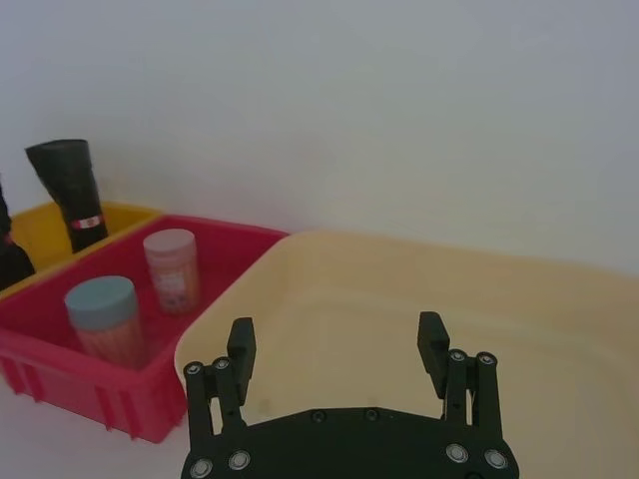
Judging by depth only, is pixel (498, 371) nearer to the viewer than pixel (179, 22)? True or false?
True.
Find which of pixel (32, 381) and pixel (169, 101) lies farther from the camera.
Pixel (169, 101).
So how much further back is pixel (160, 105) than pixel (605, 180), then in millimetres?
118 mm.
